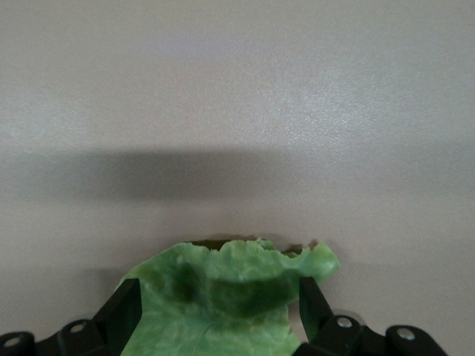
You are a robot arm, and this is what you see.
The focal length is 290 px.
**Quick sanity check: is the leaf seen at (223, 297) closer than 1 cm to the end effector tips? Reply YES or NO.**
NO.

